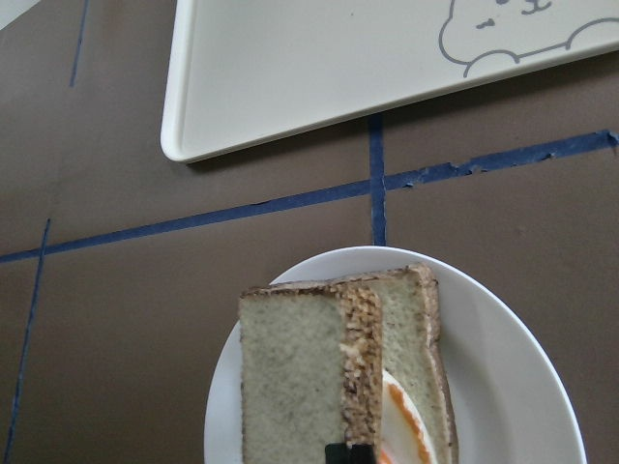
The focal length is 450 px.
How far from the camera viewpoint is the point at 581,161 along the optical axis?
227 millimetres

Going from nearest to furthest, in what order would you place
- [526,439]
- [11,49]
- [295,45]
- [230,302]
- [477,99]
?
[526,439] → [477,99] → [230,302] → [295,45] → [11,49]

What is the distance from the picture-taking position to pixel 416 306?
0.683 feet

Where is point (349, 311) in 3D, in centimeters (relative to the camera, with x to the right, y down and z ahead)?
(1.3, 2.8, 15.5)

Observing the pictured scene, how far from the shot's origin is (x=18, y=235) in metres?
0.529

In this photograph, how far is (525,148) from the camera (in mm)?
244

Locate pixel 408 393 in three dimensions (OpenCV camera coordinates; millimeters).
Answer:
(44, 74, 203)

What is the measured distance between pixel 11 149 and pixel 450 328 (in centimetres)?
62.4

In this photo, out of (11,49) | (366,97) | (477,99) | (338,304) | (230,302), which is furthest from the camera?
(11,49)

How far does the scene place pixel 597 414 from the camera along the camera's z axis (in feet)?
0.656

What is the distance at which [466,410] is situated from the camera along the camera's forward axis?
21.8 centimetres

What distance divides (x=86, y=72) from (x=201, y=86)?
21.8 cm

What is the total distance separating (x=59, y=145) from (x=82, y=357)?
0.861 feet

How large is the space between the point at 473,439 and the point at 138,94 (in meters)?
0.430

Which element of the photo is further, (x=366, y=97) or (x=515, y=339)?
(x=366, y=97)

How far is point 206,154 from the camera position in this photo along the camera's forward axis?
0.363 metres

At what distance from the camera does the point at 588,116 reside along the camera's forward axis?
0.757 feet

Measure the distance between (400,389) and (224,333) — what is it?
160 mm

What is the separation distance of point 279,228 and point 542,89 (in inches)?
7.28

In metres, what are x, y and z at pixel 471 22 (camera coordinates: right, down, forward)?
(0.100, -0.130, 0.278)

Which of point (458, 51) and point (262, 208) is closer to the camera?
point (458, 51)

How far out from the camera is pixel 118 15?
1.728ft

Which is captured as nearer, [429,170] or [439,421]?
[439,421]
